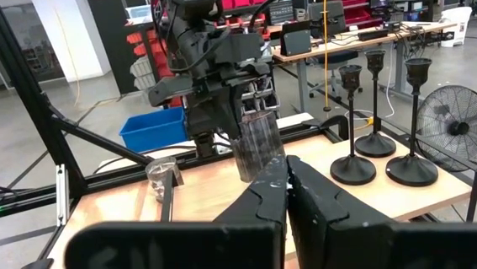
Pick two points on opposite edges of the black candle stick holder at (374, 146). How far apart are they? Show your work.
Actual size ≈ 17.3 cm
Edges: (375, 50), (375, 157)
Size in pixels = 157 - 50 = 107 px
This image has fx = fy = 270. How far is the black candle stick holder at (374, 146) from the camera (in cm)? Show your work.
Distance from the camera = focal length * actual size / size in pixels = 270 * 17.3 / 107 = 43.7 cm
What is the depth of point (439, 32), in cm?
290.1
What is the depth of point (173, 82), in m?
0.31
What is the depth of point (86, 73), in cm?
499.6
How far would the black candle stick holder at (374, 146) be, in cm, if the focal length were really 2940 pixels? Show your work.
Distance from the camera = focal length * actual size / size in pixels = 2940 * 17.3 / 107 = 475.3 cm
